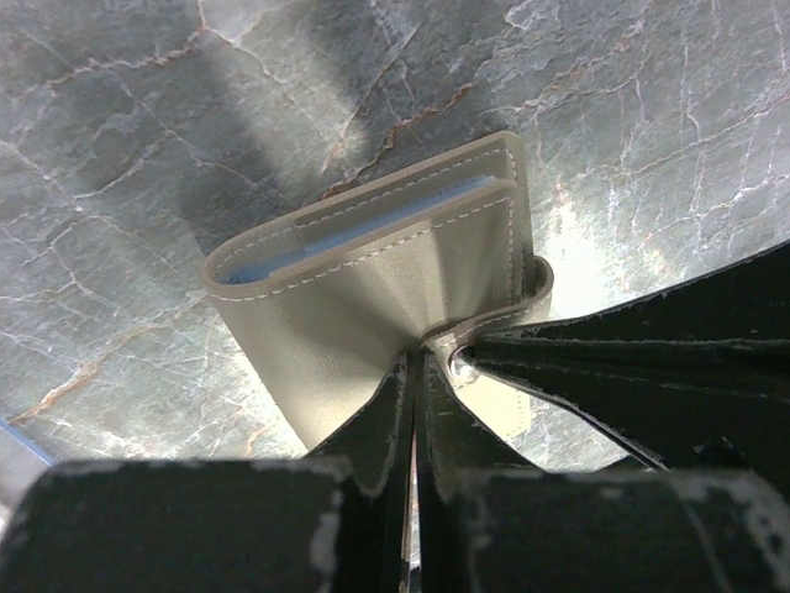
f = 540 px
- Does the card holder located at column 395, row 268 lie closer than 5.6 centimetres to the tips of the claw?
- yep
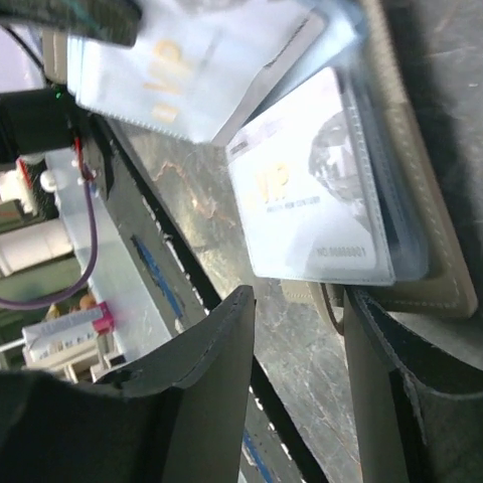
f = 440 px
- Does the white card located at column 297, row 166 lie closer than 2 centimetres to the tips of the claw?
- nope
